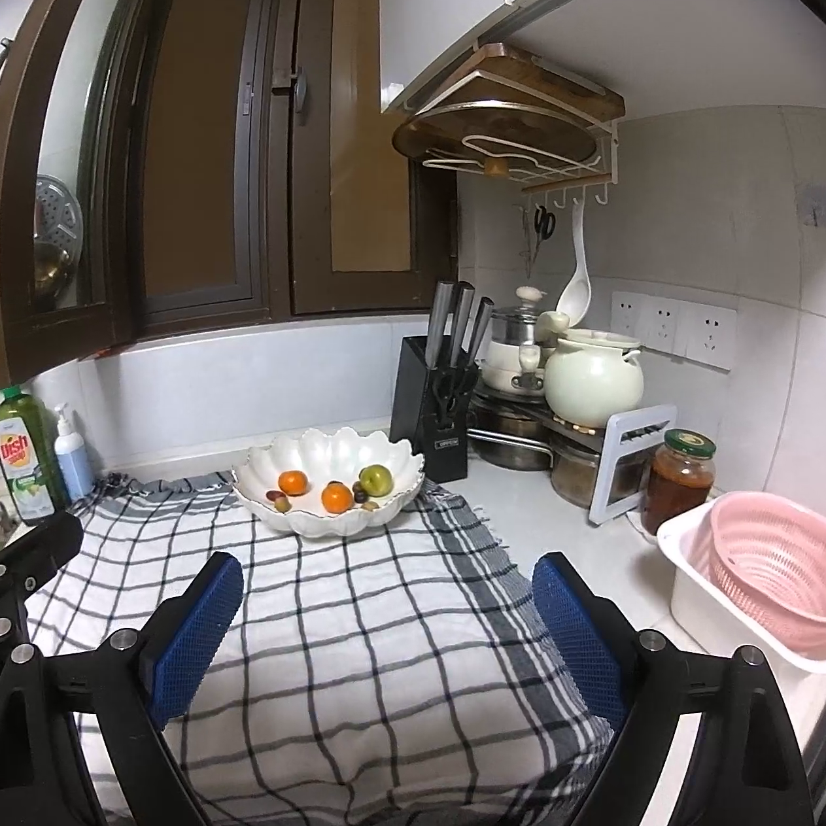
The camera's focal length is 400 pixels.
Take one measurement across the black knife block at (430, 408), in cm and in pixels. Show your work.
Actual span ≈ 12.9 cm
Edge pixels: (393, 404), (467, 412)
Span in the image = √((467 - 393)² + (412 - 404)²) = 74 px
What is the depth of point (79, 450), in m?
0.549
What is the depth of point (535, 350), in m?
0.513
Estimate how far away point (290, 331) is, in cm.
68.1
